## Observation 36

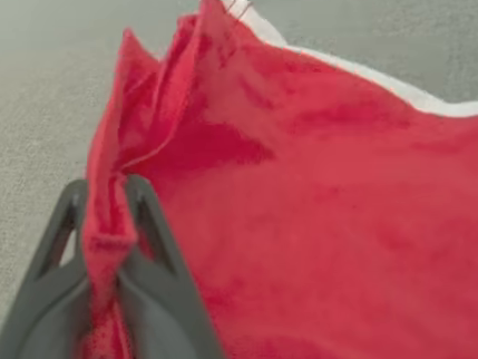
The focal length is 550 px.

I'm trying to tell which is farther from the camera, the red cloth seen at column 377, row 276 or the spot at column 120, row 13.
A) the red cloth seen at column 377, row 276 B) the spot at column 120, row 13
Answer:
B
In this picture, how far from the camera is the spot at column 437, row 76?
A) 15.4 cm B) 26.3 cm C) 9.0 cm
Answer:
B
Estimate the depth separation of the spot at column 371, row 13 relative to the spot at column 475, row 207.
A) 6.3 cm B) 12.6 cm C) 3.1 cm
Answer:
B
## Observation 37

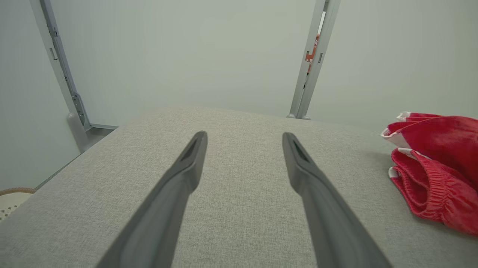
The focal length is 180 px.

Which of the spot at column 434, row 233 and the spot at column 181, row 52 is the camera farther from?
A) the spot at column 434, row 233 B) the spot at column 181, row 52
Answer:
B
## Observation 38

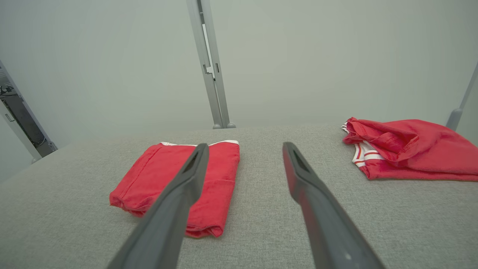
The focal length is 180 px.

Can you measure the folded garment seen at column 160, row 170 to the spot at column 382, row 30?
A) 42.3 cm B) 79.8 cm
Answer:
B
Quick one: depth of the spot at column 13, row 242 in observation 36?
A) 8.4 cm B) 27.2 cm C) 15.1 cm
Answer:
B
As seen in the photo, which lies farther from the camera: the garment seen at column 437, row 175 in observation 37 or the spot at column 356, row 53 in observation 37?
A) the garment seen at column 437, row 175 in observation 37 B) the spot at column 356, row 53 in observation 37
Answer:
B
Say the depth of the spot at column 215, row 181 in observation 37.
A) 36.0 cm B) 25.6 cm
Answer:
B
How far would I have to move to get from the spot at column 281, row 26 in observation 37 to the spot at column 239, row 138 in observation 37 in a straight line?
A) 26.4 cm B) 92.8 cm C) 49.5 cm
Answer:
C
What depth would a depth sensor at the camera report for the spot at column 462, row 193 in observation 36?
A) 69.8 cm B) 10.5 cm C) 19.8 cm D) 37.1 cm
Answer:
C
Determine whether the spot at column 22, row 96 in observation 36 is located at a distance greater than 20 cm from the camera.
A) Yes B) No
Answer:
A
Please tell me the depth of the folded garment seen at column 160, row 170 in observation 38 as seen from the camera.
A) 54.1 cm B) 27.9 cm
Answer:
B
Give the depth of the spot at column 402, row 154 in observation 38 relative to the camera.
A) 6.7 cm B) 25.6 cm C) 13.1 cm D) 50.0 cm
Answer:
B
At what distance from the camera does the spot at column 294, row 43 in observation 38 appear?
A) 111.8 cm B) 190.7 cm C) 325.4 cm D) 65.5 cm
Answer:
D
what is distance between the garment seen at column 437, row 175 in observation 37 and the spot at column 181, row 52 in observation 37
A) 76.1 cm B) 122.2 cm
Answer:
A
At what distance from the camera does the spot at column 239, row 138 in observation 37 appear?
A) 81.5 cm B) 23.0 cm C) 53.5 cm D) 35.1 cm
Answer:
D
